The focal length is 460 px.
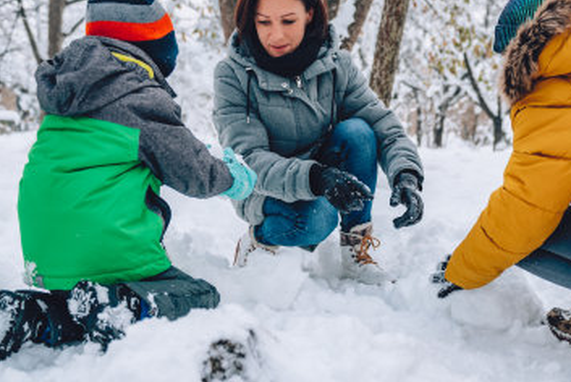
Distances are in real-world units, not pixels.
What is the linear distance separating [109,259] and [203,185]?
42cm

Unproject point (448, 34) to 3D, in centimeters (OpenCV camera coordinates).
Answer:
(348, -328, 974)

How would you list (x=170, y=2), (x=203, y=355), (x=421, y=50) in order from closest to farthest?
(x=203, y=355), (x=170, y=2), (x=421, y=50)

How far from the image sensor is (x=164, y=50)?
2.09 m

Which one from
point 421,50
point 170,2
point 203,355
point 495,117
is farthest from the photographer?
point 421,50

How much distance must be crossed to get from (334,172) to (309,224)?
491mm

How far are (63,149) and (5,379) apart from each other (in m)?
0.75

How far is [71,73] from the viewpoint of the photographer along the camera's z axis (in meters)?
1.71

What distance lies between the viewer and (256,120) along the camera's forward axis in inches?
94.8

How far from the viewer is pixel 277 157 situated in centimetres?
221

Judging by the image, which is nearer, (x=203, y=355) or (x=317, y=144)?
(x=203, y=355)

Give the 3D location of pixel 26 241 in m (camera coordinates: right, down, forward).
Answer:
(-0.90, 0.19, 1.77)

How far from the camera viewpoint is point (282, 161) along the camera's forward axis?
2.17 meters

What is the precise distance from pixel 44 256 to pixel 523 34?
1.89 m

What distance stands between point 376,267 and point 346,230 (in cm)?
27

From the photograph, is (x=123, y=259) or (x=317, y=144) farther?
(x=317, y=144)

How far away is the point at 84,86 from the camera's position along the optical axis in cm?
170

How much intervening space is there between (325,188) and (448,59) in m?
8.61

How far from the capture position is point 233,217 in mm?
3477

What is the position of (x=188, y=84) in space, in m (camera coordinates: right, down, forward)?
(-2.69, -3.00, 14.27)

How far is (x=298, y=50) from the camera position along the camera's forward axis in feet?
7.69

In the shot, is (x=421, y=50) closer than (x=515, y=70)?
No

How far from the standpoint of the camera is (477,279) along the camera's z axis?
71.5 inches
